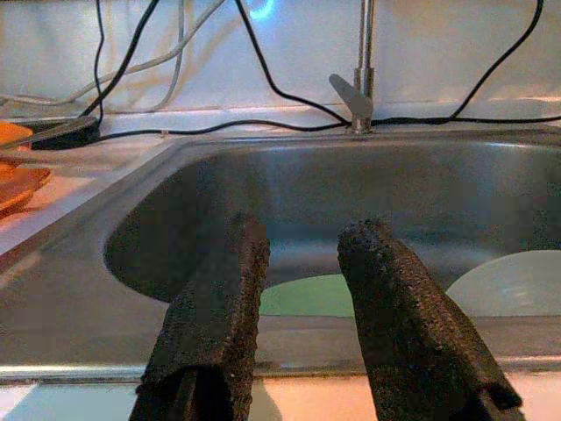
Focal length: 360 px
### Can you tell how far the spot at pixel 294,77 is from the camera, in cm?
53.3

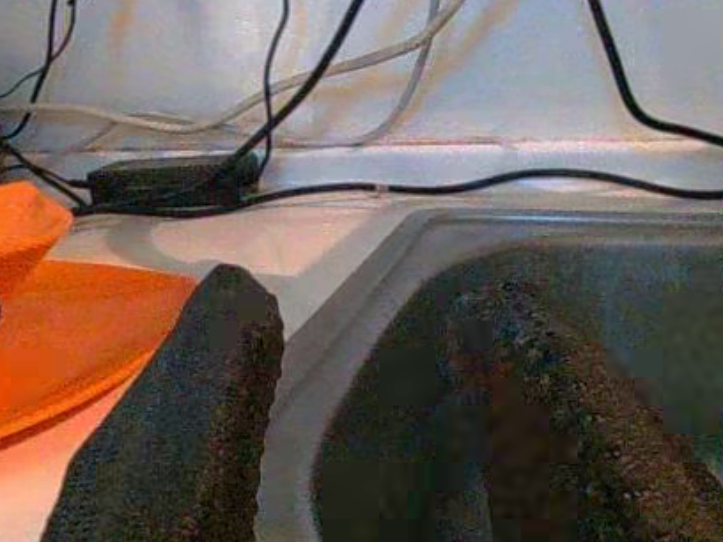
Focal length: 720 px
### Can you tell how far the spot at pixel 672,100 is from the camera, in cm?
49.4

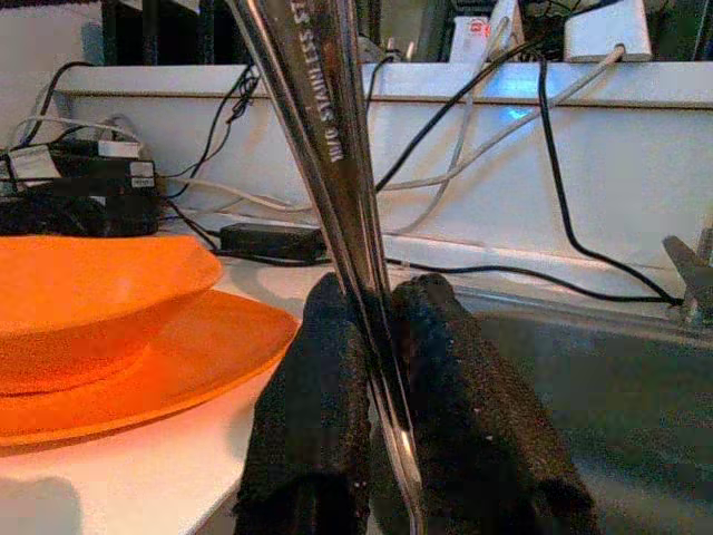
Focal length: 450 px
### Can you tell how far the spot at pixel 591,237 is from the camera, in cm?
48.8

